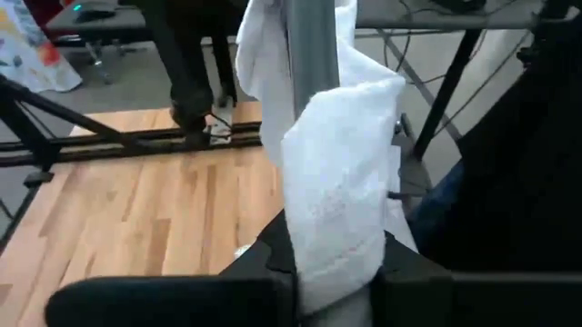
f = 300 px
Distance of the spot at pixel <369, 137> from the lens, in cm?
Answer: 6.8 centimeters
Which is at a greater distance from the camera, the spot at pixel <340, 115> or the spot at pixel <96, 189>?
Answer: The spot at pixel <96, 189>
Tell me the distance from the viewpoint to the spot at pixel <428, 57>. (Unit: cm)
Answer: 245.9 centimeters
